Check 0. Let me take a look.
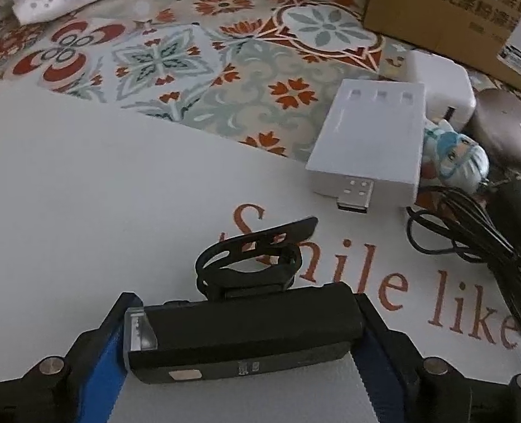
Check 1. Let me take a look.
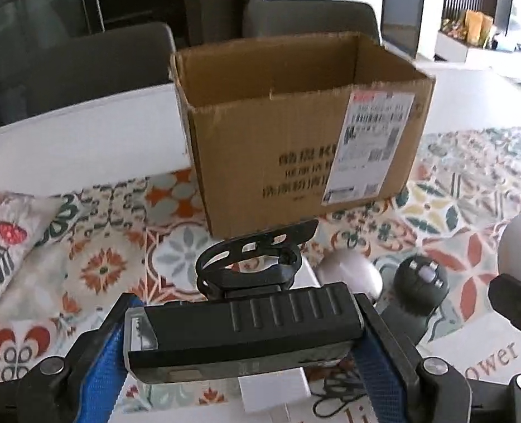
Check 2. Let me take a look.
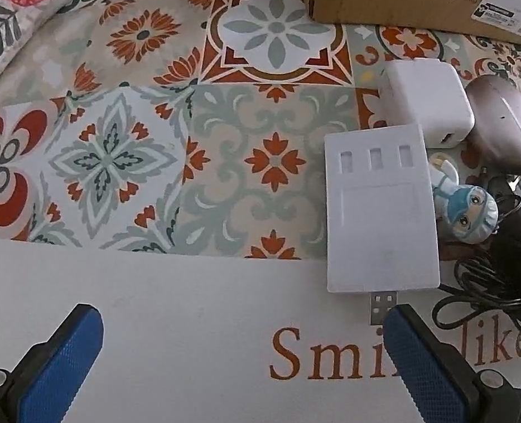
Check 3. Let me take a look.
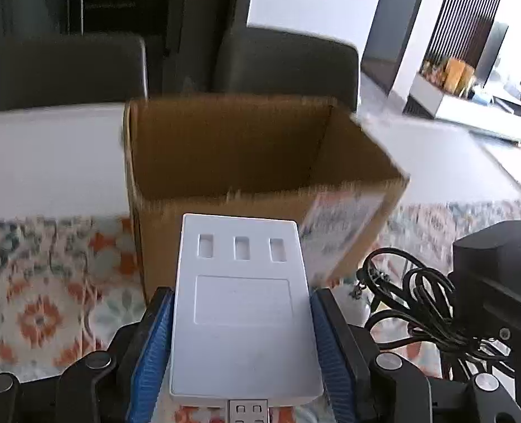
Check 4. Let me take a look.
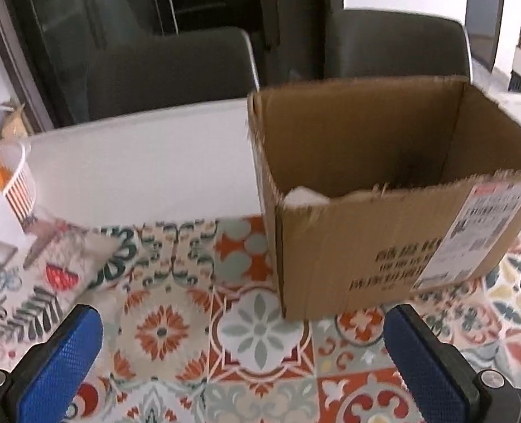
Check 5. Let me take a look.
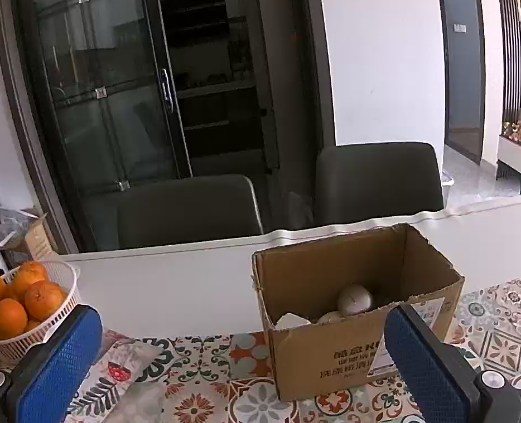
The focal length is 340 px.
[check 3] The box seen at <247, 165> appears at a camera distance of 399 mm.
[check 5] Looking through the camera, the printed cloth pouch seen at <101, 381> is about 388 mm away.
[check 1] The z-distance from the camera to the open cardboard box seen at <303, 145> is 280 mm.
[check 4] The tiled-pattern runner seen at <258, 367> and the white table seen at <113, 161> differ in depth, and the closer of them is the tiled-pattern runner.
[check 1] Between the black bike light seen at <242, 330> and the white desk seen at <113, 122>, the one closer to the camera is the black bike light.
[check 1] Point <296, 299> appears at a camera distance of 101 mm.
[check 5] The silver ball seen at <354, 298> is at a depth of 460 mm.
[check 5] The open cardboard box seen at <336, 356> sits 356 mm from the camera.
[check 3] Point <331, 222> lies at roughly 286 mm from the camera.
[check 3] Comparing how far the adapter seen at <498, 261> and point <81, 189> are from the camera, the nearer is the adapter seen at <498, 261>.
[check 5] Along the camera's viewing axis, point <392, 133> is 1539 mm out.
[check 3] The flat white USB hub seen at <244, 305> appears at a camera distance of 112 mm.
